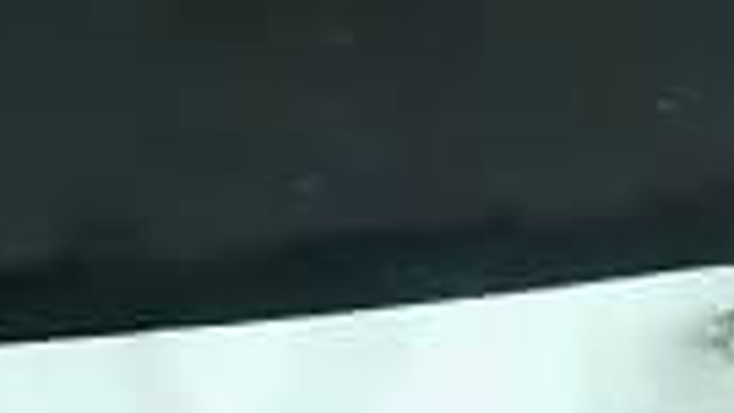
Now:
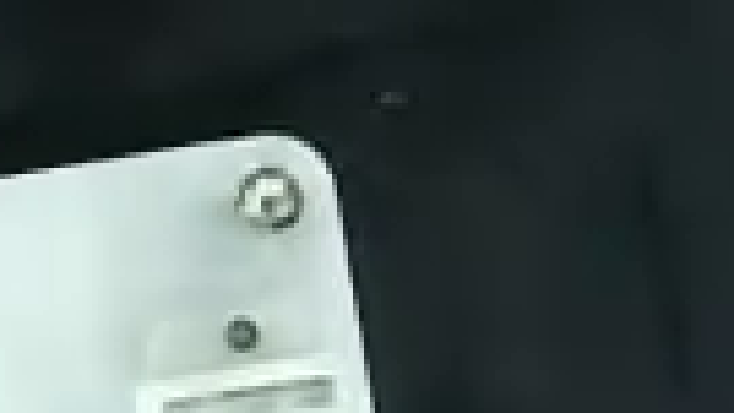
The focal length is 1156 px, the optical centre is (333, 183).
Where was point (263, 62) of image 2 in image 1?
[687, 191]
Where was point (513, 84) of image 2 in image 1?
out of view
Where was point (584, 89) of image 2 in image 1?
out of view
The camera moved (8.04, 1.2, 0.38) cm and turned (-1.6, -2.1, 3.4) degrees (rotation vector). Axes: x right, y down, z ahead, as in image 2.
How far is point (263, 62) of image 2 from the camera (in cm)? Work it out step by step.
Same point in image 1: (687, 191)
Lens distortion: too large to triangulate
Depth by eye ≈ 17.9 cm
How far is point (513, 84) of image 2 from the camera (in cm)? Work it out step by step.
Same point in image 1: out of view, so can't triangulate
Depth by eye ≈ 17.9 cm
